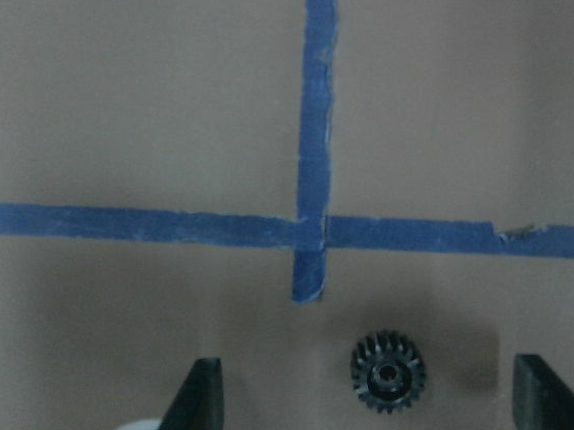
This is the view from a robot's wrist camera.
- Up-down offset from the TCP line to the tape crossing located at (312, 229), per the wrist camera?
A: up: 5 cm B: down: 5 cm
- A
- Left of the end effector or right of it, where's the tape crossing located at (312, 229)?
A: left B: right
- A
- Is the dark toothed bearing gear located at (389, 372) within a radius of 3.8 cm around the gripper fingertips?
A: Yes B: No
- A
